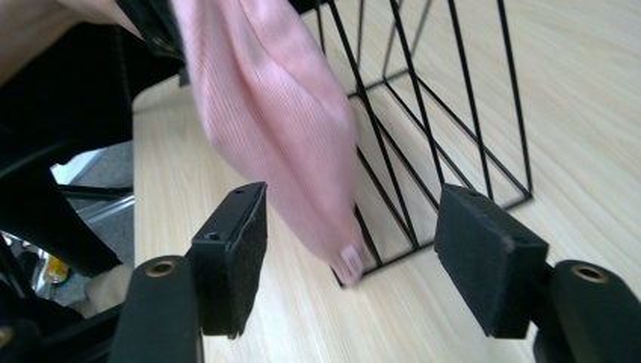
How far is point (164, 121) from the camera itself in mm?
432

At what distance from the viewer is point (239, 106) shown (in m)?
0.152

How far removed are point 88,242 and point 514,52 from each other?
64.8cm

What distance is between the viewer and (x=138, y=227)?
1.112ft

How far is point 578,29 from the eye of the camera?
33.7 cm

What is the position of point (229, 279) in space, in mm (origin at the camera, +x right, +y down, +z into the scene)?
(-19, 21, 70)

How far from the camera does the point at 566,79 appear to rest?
1.008 ft

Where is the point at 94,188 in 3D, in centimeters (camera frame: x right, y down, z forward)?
(-85.3, 2.7, 123.4)

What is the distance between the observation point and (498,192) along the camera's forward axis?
0.260m

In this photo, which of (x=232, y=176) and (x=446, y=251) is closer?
(x=446, y=251)

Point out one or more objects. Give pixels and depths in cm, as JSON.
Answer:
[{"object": "cloth", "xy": [280, 129], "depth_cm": 16.4}]

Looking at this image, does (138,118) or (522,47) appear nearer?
(522,47)

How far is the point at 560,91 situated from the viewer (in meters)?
0.301

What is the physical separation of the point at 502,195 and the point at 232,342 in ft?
0.782

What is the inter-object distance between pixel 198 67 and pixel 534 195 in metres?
0.252

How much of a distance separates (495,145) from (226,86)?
0.240 m

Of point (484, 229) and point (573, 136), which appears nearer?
point (484, 229)

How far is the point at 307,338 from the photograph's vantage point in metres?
0.236
